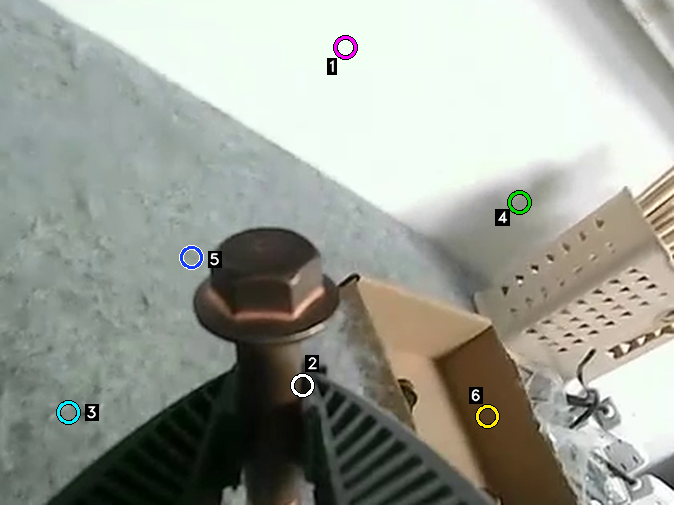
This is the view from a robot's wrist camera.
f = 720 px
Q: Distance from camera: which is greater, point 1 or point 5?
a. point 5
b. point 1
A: b
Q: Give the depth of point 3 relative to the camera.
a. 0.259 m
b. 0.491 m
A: a
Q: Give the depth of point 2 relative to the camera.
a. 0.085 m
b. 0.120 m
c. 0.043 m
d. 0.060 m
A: b
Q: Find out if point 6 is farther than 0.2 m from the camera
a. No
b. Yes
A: b
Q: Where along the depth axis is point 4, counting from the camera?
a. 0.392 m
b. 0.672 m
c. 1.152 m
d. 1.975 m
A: b
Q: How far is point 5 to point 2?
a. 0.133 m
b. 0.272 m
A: b
